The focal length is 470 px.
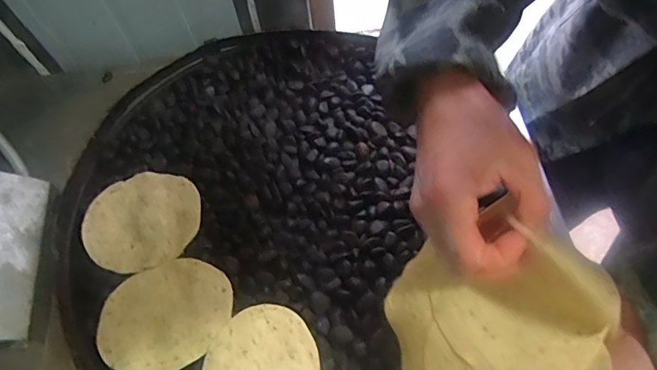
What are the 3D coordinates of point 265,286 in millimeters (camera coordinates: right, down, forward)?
(-69, 113, 527)

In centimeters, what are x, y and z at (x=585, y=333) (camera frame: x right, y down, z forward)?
(18.8, 10.8, 33.7)

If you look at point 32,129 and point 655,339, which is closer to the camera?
point 655,339

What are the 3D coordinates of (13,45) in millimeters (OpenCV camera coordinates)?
(-473, -209, 734)

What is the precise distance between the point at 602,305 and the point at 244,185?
0.40 metres

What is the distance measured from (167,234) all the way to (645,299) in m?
0.47

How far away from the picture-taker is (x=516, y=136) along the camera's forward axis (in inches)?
11.32

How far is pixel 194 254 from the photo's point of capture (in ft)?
1.80

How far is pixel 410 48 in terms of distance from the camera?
1.076 feet

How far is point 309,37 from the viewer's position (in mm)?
669

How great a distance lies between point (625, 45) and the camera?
487 mm

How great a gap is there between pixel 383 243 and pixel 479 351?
20.0cm

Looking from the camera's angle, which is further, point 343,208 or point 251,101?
point 251,101

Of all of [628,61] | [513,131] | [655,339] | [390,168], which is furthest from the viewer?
[390,168]

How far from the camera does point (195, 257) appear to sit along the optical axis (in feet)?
1.78

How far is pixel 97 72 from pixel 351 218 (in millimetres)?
488

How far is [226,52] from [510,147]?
48.8cm

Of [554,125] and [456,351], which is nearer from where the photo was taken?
[456,351]

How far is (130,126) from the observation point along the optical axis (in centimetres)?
62.7

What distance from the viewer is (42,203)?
60.1cm

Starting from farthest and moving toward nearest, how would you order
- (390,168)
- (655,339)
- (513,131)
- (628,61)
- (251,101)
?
1. (251,101)
2. (390,168)
3. (628,61)
4. (655,339)
5. (513,131)

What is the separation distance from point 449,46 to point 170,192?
404mm

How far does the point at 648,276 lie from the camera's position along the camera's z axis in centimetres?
36.4
